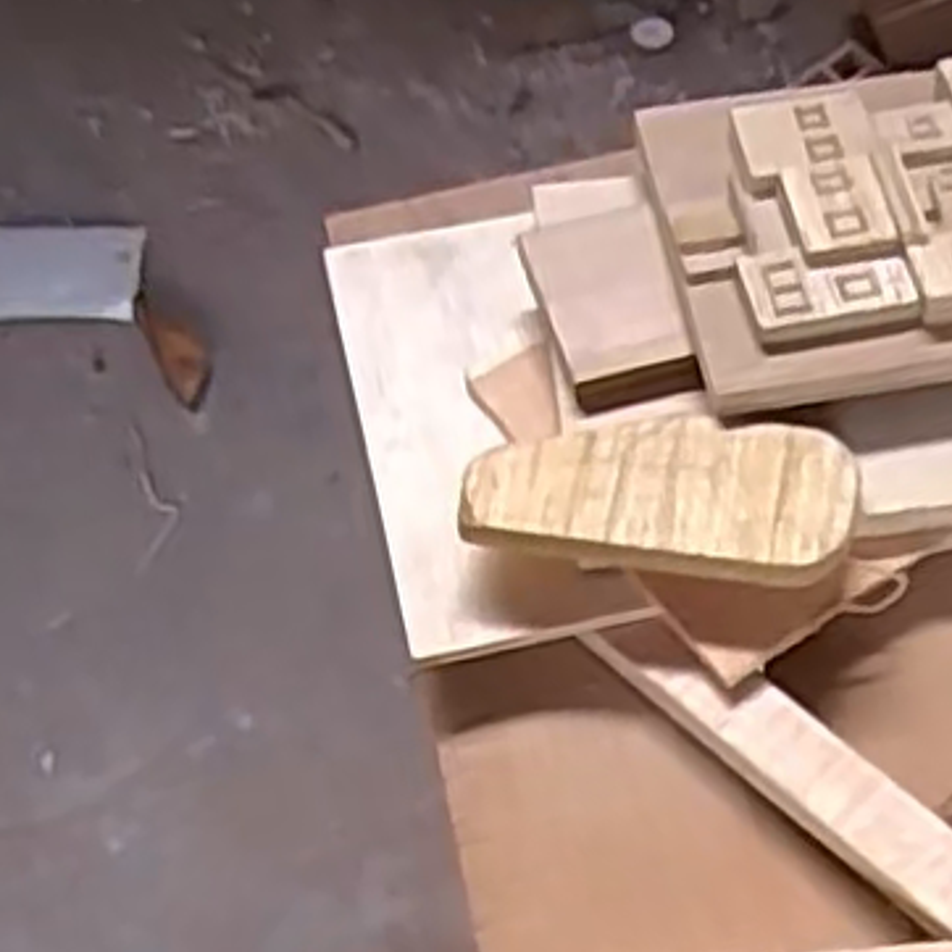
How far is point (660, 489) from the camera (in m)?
0.693
